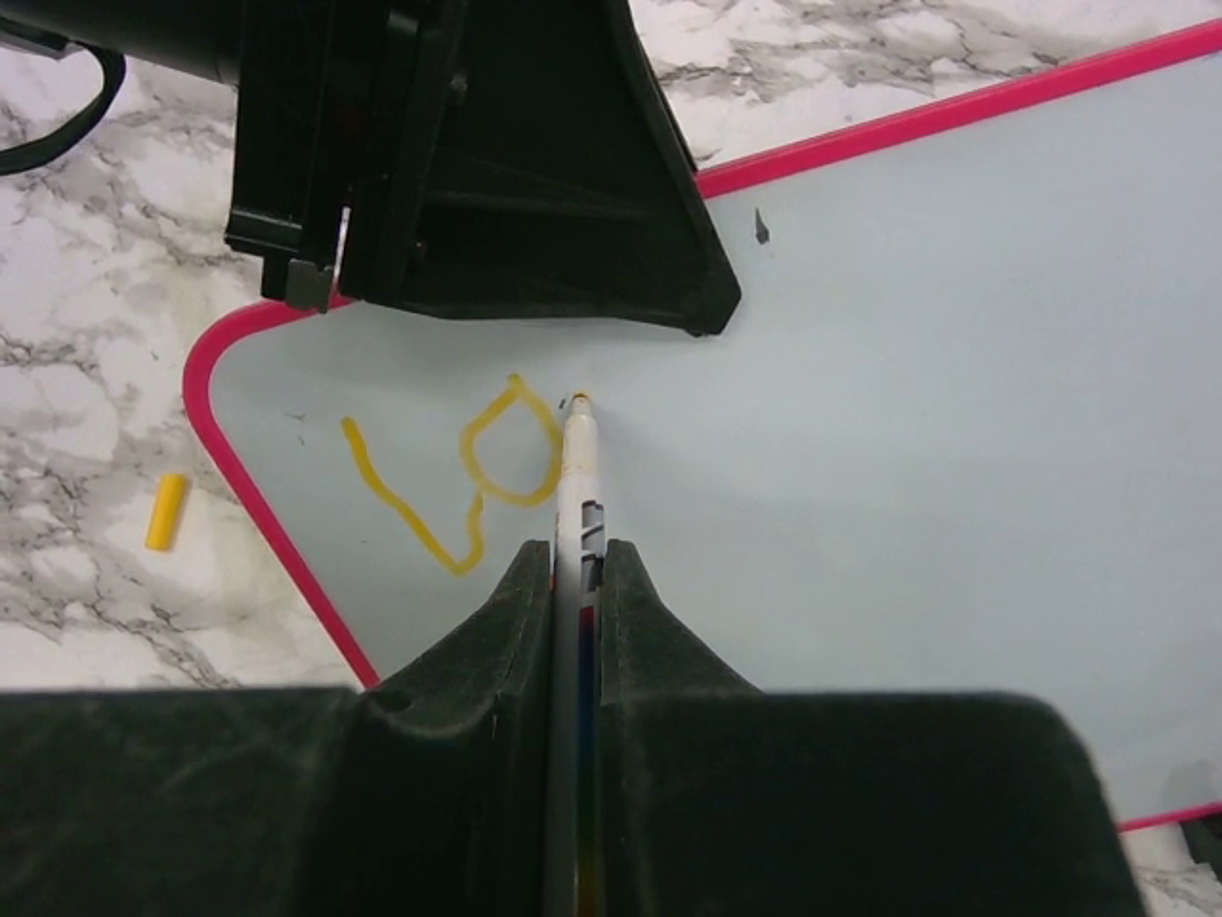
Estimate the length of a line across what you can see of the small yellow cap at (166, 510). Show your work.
Real size ≈ 4.1 cm
Endpoints: (156, 548), (176, 474)
Apparent size = sqrt((176 - 156)^2 + (548 - 474)^2) = 77 px
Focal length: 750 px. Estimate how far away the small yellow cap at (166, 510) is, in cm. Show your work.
Depth = focal length * real size / apparent size = 750 * 4.1 / 77 = 39.9 cm
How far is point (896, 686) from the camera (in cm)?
25.2
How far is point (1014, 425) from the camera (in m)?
0.200
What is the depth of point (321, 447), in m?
0.187
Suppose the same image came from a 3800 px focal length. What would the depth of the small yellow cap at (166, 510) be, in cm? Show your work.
Depth = focal length * real size / apparent size = 3800 * 4.1 / 77 = 202.3 cm
